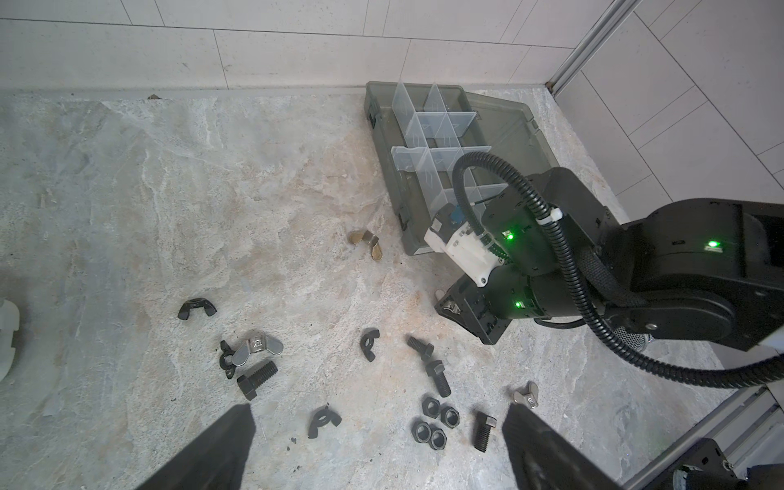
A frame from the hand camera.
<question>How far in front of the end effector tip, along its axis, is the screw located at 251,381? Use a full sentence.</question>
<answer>Looking down the gripper's axis, the fingertips are behind the screw located at 251,381 by 0.155m.</answer>
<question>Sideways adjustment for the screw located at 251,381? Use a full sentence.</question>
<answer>Centering the tool tip on the screw located at 251,381 calls for a sideways translation of 0.137m left.</answer>
